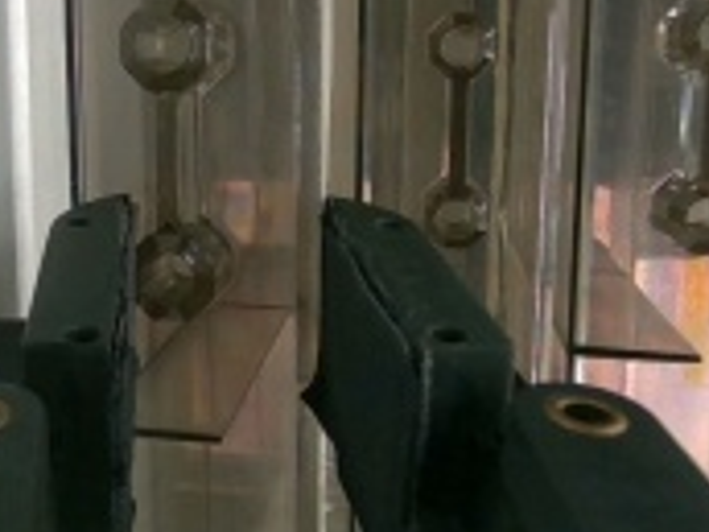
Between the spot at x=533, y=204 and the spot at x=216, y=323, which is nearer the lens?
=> The spot at x=216, y=323.
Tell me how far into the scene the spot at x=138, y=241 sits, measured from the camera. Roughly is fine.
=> 93 mm.
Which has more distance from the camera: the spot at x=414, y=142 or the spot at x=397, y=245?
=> The spot at x=414, y=142.
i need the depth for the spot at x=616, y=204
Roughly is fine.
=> 145 mm.
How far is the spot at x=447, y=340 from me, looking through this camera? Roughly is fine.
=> 76 mm.
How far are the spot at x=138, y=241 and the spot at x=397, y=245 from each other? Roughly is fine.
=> 27 mm.
